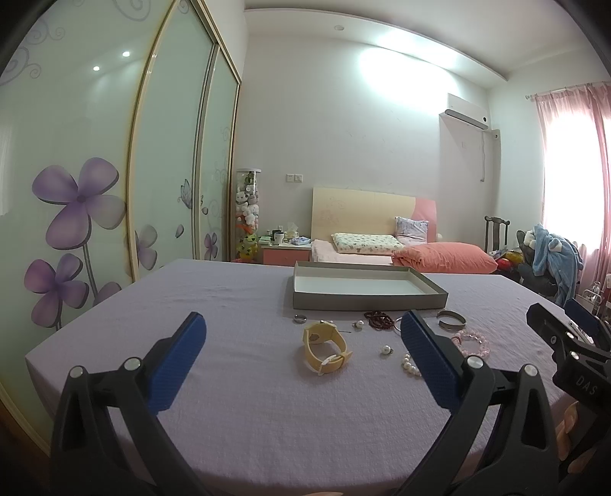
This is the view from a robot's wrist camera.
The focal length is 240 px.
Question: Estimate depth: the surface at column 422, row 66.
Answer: ~209.5 cm

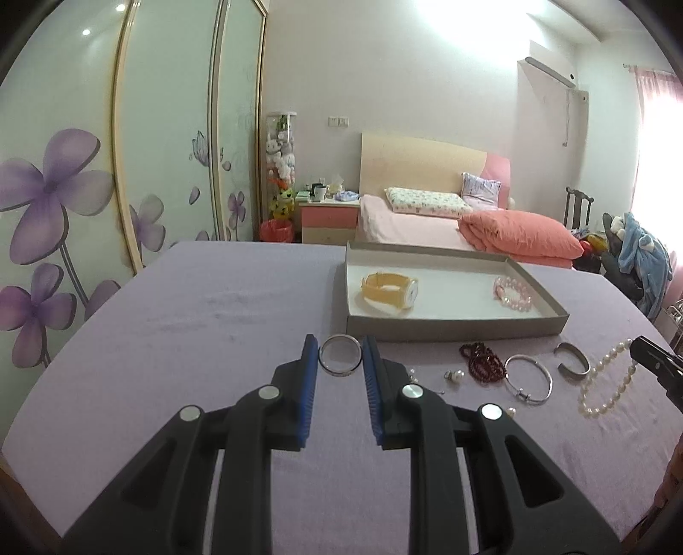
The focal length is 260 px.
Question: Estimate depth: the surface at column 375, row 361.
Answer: ~9.4 cm

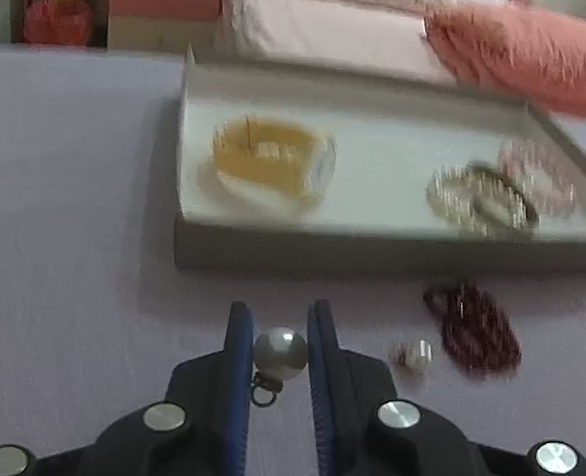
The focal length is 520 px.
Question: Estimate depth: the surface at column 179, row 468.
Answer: ~7.0 cm

